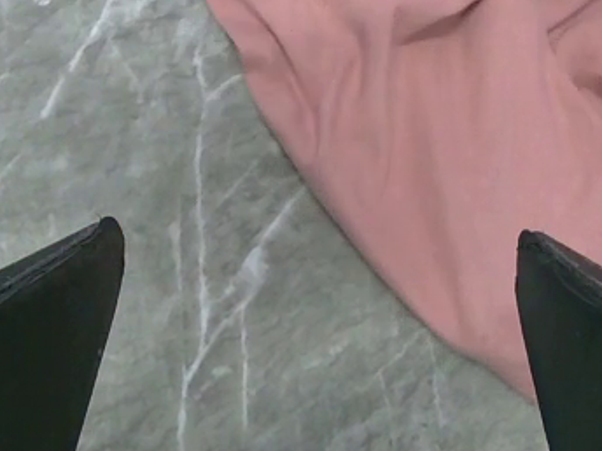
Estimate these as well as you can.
[request] Would the shirt located at (522, 72) remain out ahead of the end effector after it moves 130 mm forward? Reply YES or NO.
[reply] YES
[request] Left of the end effector or right of it, where's the shirt located at (522, 72)?
[reply] right
